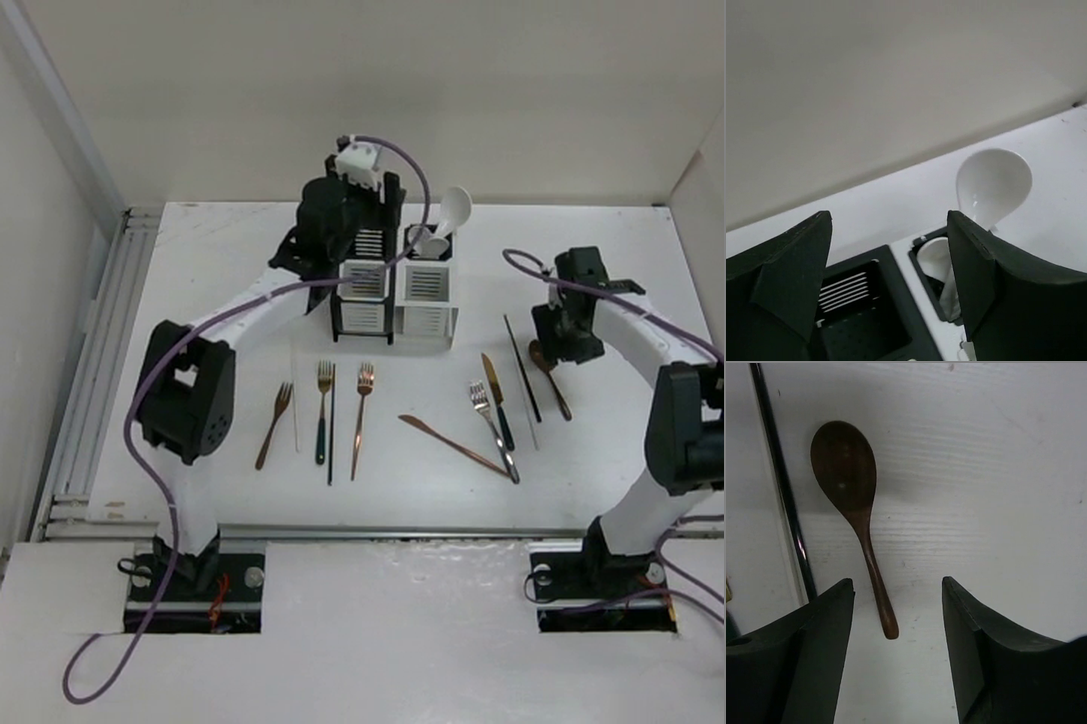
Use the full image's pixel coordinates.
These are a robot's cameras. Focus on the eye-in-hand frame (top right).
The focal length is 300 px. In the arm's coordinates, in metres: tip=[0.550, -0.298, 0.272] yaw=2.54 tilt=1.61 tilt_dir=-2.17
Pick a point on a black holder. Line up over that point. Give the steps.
Black holder: pixel (899, 285)
Where the gripper would land: (882, 338)
Error right in the image ≈ 0.013 m
Error up in the image ≈ 0.016 m
Image right, in the arm's axes = (cos(yaw), sin(yaw)) = (cos(2.54), sin(2.54)) = (-0.824, 0.566)
Image up, in the arm's axes = (-sin(yaw), cos(yaw)) = (-0.566, -0.824)
Move = error right * image right + error up * image up = 0.013 * (-0.824, 0.566) + 0.016 * (-0.566, -0.824) = (-0.020, -0.006) m
Goal = tip + move = (0.550, -0.298) + (-0.020, -0.006) = (0.530, -0.304) m
Distance to move = sqrt((-0.020)^2 + (-0.006)^2) = 0.021 m
Lined up before the move (within 0.02 m)? 0.021 >= 0.02, so no
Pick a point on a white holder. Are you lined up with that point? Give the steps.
White holder: pixel (934, 257)
Where the gripper would land: (882, 338)
Error right in the image ≈ 0.047 m
Error up in the image ≈ 0.048 m
Image right, in the arm's axes = (cos(yaw), sin(yaw)) = (cos(2.54), sin(2.54)) = (-0.824, 0.566)
Image up, in the arm's axes = (-sin(yaw), cos(yaw)) = (-0.566, -0.824)
Move = error right * image right + error up * image up = 0.047 * (-0.824, 0.566) + 0.048 * (-0.566, -0.824) = (-0.066, -0.013) m
Goal = tip + move = (0.550, -0.298) + (-0.066, -0.013) = (0.484, -0.311) m
Distance to move = sqrt((-0.066)^2 + (-0.013)^2) = 0.067 m
Lined up (within 0.02 m)? 0.067 >= 0.02, so no
